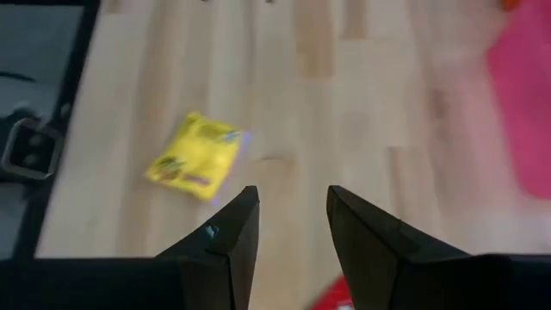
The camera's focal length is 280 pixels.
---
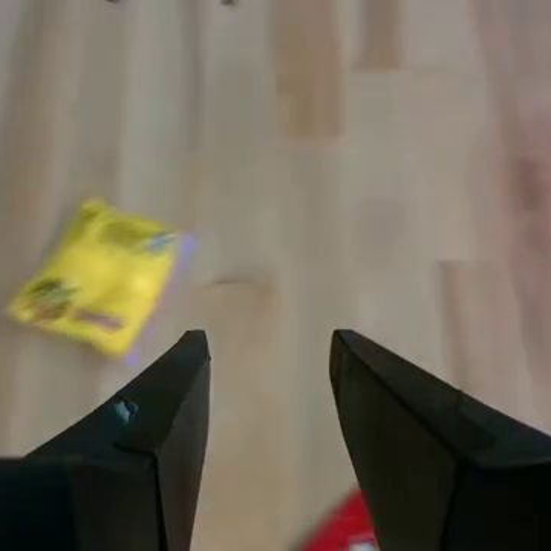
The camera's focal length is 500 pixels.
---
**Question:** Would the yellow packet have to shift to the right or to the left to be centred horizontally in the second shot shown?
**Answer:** right

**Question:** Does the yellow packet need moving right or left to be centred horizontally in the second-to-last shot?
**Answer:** right

